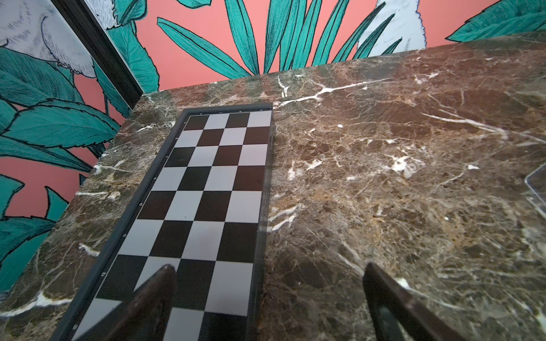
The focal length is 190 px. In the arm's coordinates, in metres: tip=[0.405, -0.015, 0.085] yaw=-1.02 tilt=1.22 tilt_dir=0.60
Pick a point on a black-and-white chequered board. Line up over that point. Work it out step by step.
Black-and-white chequered board: at (194, 228)
Spot straight below the gripper: (279, 304)
Offset right in the picture ≈ -0.062 m
Offset up in the picture ≈ 0.044 m
Picture right, in the arm's axes = (cos(yaw), sin(yaw)) = (cos(-1.02), sin(-1.02)) = (0.523, -0.852)
Picture up, in the arm's axes = (-sin(yaw), cos(yaw)) = (0.852, 0.523)
Move = offset right × picture right + offset up × picture up = -0.062 × (0.523, -0.852) + 0.044 × (0.852, 0.523) = (0.005, 0.076) m
Target = tip + move = (0.405, -0.015) + (0.005, 0.076) = (0.410, 0.061) m
Length of the move = √(0.005² + 0.076²) = 0.076 m
Lined up before the move (within 0.02 m)? 0.076 ≥ 0.02, so no
